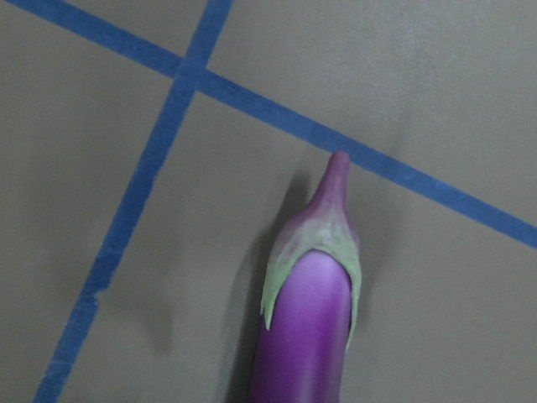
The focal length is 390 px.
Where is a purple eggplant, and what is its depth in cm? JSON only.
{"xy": [314, 274], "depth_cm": 14.4}
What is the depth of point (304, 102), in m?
0.175
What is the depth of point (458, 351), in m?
0.193
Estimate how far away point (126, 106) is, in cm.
16.6
